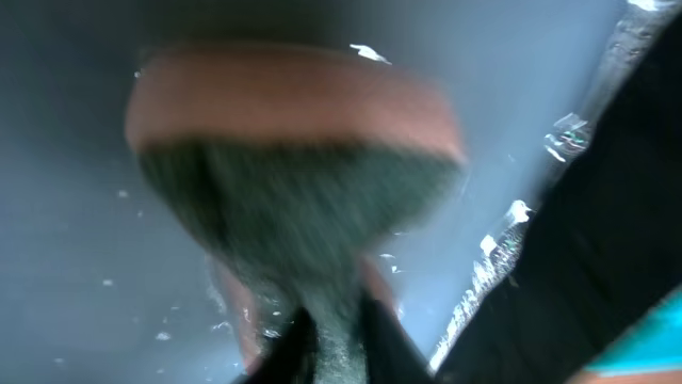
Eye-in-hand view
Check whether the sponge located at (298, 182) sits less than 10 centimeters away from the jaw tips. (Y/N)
Y
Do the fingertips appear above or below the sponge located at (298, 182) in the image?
below
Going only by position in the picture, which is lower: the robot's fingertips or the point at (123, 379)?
the point at (123, 379)
